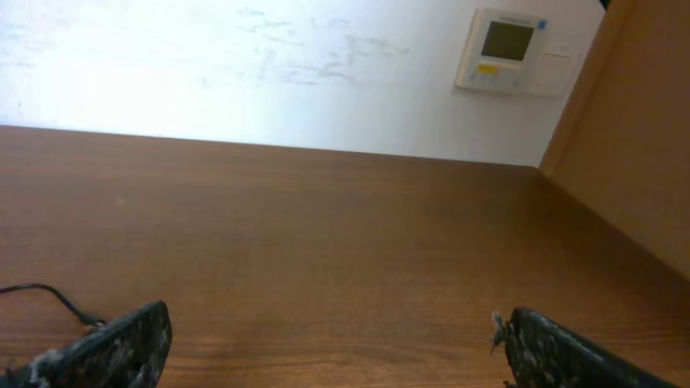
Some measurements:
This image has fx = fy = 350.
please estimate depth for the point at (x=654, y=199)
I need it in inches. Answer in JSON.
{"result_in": 20.0}
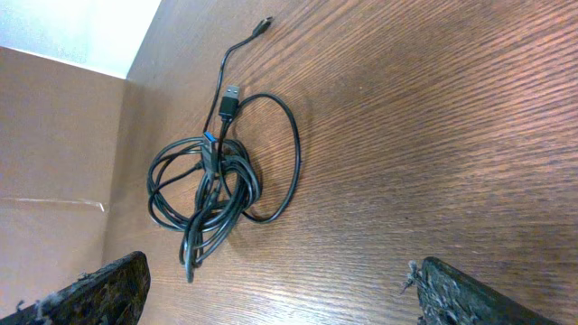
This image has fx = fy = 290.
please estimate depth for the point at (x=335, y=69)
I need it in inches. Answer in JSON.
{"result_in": 7.3}
